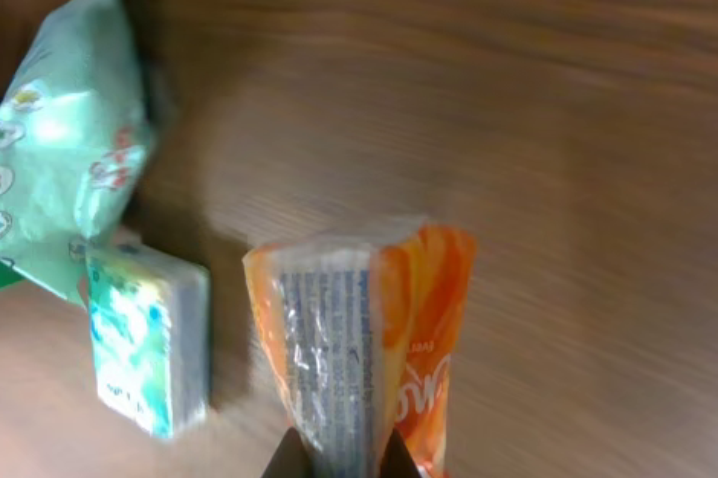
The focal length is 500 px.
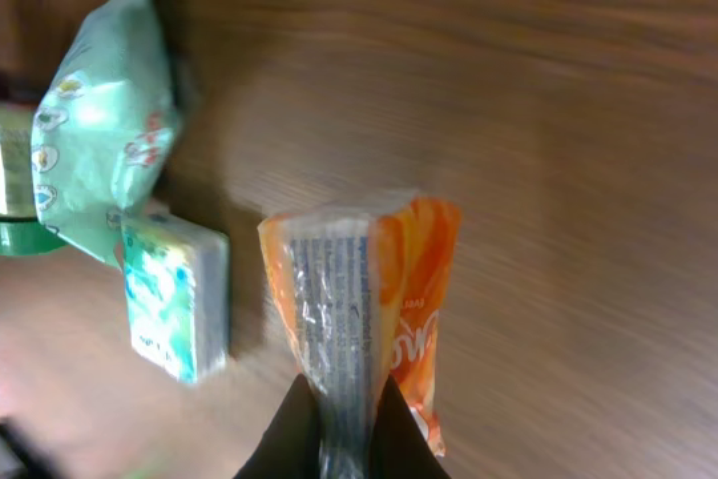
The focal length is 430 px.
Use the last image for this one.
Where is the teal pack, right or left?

left

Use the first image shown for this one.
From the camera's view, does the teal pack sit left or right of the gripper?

left

